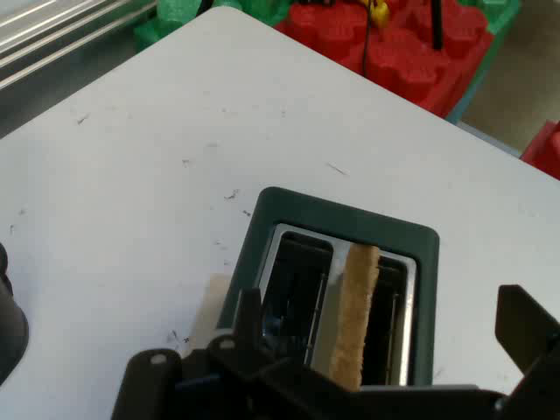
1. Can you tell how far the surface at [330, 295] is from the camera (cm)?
roughly 31.0 cm
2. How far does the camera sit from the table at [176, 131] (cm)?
roughly 60.0 cm
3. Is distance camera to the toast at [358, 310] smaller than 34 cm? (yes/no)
yes
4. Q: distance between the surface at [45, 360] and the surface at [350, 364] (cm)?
roughly 29.1 cm
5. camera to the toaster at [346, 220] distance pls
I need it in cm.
roughly 34.1 cm
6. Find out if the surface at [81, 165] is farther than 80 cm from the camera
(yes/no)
no
